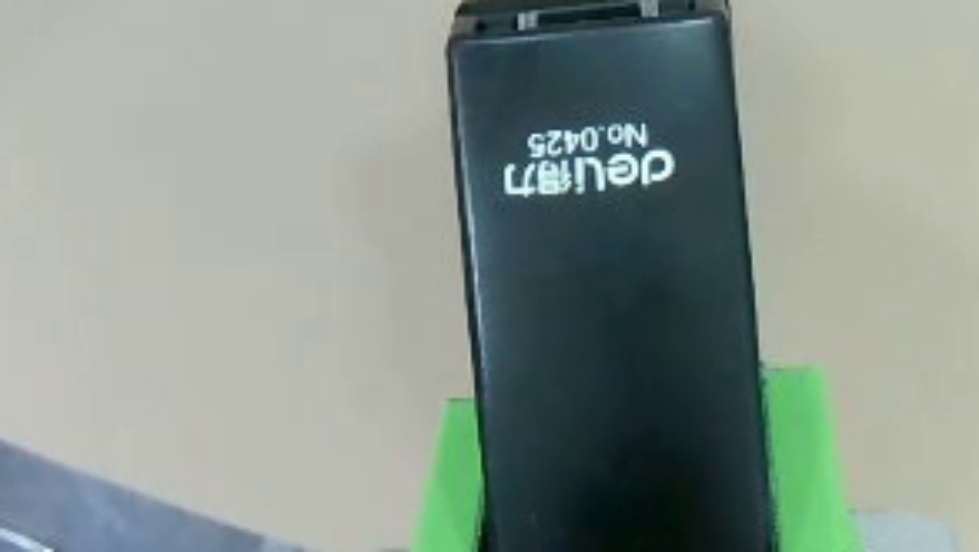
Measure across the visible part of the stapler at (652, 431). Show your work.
Actual span ≈ 2.8 cm
Edges: (480, 446), (763, 422)
Span in pixels = √((763 - 480)² + (446 - 422)²) = 284 px
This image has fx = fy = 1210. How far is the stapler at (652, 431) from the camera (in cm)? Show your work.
Distance from the camera = focal length · actual span / span in pixels = 1210 · 2.8 / 284 = 11.9 cm
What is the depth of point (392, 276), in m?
0.415
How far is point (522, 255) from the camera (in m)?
0.116
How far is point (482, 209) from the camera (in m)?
0.116
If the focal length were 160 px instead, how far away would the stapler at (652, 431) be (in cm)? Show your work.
Distance from the camera = focal length · actual span / span in pixels = 160 · 2.8 / 284 = 1.6 cm
